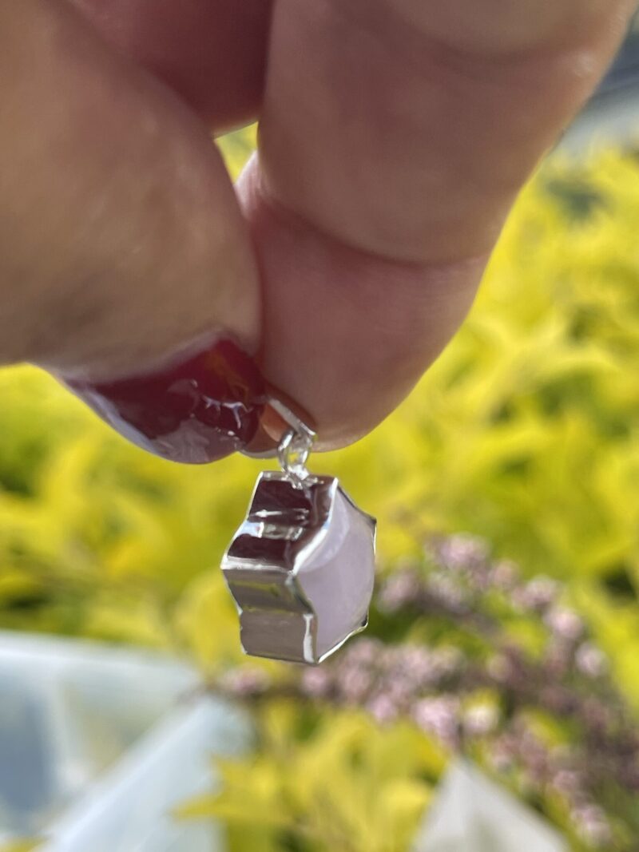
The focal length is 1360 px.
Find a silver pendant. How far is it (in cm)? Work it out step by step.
Location: (301, 559)
Edges: (298, 418), (301, 661)
Size in the image = √((301 − 298)² + (661 − 418)²) = 243 px
True size ≈ 1.7 cm
Distance from the camera = focal length × true size / size in the image = 1360 × 1.7 / 243 = 9.5 cm
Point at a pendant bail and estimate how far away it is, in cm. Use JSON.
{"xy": [294, 445], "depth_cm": 10.4}
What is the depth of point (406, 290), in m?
0.098
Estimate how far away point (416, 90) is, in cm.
8.5
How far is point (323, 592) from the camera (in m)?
0.093
